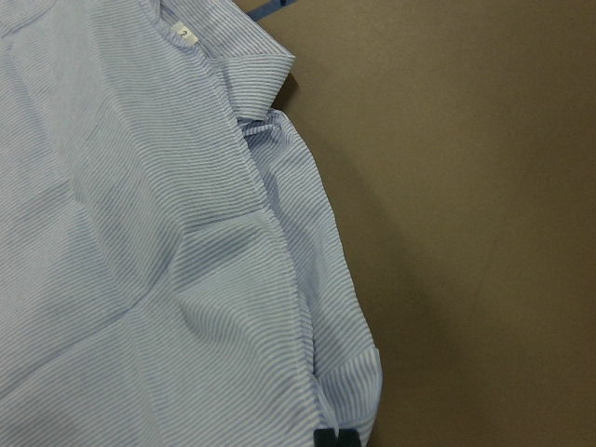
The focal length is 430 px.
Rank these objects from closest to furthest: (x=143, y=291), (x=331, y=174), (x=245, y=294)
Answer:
(x=245, y=294), (x=143, y=291), (x=331, y=174)

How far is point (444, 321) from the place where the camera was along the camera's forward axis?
24.1 cm

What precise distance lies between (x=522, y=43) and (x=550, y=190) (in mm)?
95

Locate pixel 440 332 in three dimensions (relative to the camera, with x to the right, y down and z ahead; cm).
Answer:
(7.9, 6.2, 24.0)

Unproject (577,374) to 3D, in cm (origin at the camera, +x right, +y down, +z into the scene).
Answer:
(14.5, 8.0, 22.4)

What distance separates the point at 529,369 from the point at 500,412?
0.03m

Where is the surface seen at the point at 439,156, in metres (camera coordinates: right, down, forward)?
(0.085, -0.039, 0.260)

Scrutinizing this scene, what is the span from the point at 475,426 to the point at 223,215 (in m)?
0.18

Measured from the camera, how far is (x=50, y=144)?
287 millimetres

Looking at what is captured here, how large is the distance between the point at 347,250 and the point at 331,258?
0.04m

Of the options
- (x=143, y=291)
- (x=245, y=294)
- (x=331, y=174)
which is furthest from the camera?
(x=331, y=174)

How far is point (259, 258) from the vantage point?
0.23 metres

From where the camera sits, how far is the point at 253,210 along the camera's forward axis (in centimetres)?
24.2

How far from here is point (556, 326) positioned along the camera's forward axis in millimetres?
230

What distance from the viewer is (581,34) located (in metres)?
0.26

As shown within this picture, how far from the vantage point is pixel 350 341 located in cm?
20.4

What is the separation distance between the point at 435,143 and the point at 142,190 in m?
0.18

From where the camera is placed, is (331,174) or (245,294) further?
(331,174)

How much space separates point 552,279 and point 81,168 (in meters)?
0.29

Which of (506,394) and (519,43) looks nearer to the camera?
(506,394)

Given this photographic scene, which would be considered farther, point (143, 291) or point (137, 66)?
point (137, 66)

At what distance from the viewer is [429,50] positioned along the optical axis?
27.6 centimetres

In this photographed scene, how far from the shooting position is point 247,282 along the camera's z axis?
0.740 feet
